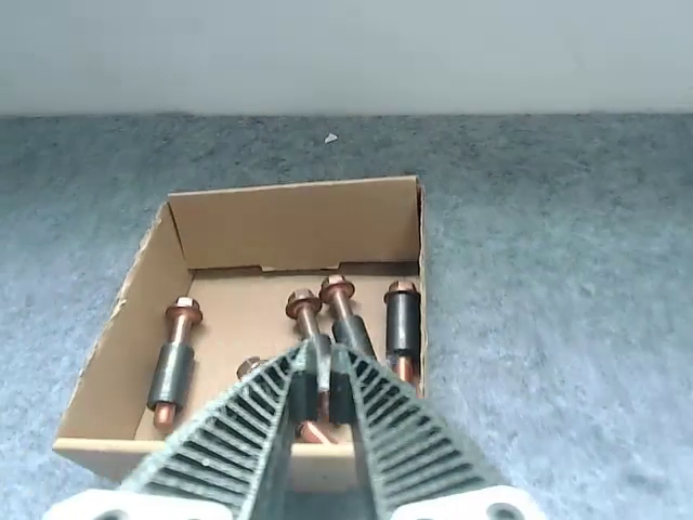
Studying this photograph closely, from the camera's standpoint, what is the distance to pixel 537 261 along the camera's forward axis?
0.937ft

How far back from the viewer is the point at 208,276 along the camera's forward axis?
0.32 metres

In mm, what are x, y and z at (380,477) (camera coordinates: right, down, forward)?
(4, 37, 83)

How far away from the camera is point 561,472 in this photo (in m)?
0.21

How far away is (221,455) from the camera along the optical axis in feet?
0.28

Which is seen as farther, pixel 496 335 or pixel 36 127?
pixel 36 127

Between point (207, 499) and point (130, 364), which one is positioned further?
point (130, 364)

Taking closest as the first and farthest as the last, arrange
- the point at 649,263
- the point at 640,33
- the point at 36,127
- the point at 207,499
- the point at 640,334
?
1. the point at 207,499
2. the point at 640,334
3. the point at 649,263
4. the point at 640,33
5. the point at 36,127

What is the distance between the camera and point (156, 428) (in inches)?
9.66

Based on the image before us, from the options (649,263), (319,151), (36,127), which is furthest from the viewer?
(36,127)

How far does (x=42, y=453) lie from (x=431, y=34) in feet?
1.16

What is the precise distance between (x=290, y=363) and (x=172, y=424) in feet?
0.55

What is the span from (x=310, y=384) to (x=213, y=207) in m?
0.20

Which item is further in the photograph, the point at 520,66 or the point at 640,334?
the point at 520,66

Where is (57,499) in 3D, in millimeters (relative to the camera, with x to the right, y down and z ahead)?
(-147, 117, 238)

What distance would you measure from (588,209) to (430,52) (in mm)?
160

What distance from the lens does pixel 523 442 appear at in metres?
0.22

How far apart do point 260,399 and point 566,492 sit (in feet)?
0.54

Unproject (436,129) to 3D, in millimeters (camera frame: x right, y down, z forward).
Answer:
(61, -102, 381)

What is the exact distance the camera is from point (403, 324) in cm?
25.3

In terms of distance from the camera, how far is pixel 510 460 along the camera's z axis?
0.22 m

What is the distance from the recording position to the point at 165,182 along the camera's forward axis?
391 mm

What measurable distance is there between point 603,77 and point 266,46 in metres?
0.25
